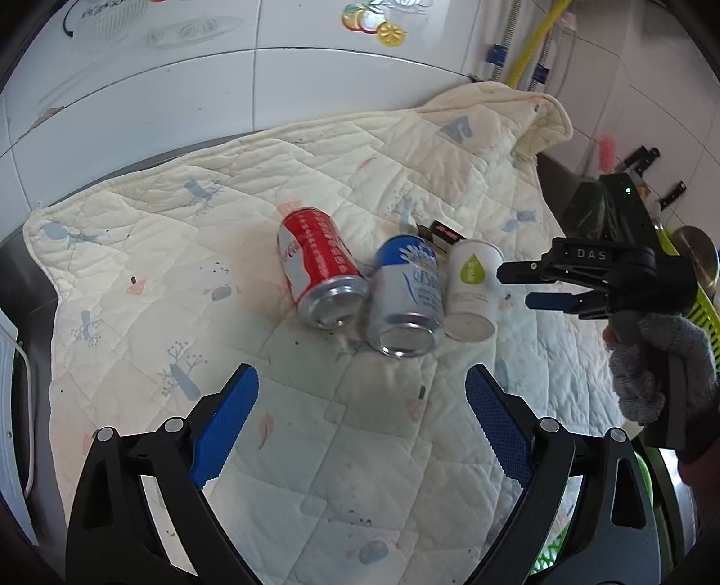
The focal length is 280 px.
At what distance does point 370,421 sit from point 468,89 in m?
0.46

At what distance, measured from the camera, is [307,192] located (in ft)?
1.06

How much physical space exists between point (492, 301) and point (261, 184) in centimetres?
28.1

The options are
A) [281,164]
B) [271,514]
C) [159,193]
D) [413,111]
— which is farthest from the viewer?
[413,111]

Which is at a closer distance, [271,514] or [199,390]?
[271,514]

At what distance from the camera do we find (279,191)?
1.022 feet

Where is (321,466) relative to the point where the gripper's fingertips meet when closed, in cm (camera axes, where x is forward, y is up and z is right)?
(4.4, -9.6, -3.0)

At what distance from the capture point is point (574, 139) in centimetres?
43.7

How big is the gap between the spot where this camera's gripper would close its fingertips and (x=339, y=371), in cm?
10.6

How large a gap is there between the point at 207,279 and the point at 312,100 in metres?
0.25

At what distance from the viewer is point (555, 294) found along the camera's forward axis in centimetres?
23.4

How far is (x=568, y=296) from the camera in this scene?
0.22m

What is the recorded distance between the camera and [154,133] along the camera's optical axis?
20.2 centimetres

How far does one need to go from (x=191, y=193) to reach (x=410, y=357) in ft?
0.94

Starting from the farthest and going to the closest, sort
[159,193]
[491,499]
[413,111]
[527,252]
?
[527,252] → [413,111] → [159,193] → [491,499]

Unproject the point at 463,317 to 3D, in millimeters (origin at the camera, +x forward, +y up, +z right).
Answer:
(237, -24, 90)

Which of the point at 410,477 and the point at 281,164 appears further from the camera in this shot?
the point at 281,164

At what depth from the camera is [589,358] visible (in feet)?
0.90

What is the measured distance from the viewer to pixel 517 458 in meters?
0.06

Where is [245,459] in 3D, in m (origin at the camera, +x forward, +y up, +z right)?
(0.166, -0.126, -0.087)

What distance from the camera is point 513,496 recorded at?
0.17 meters

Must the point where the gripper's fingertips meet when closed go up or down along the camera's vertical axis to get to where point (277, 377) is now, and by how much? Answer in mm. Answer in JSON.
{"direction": "down", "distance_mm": 37}

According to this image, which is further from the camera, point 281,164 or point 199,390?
point 281,164

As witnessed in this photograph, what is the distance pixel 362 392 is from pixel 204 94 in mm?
342

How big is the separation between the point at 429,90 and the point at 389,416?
0.44 metres

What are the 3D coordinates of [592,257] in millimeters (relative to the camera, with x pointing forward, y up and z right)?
(138, 22, 154)

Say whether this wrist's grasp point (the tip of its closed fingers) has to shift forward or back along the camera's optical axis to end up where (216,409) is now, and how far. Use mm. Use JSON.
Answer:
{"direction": "back", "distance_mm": 55}
